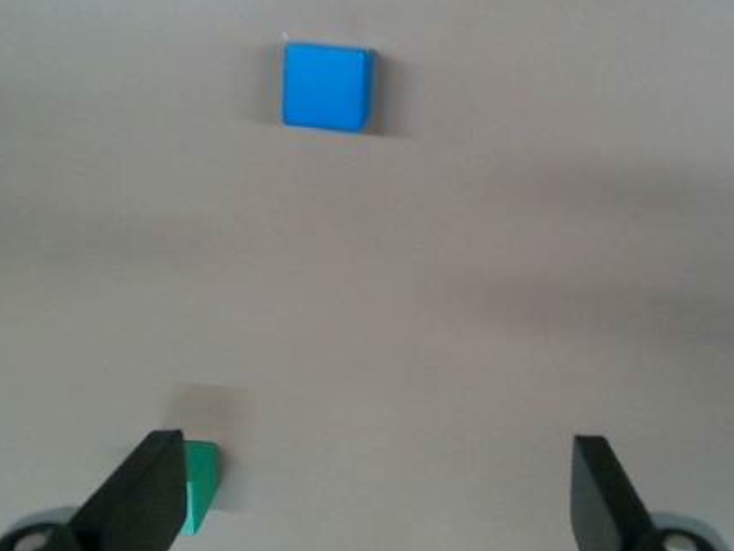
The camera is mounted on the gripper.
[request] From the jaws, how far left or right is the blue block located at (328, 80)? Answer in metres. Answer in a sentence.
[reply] Measured sideways from the fingers, the position of the blue block located at (328, 80) is 0.049 m to the left.
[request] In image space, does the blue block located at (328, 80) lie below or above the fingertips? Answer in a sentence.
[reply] The blue block located at (328, 80) appears above the fingertips in the picture.
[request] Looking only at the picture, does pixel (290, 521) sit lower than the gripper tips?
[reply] Yes.
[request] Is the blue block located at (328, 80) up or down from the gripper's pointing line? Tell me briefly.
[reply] Shift up.
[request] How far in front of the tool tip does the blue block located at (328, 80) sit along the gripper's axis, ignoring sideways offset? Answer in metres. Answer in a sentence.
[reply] Measured along the approach axis, the fingertips are short of the blue block located at (328, 80) by 0.261 m.
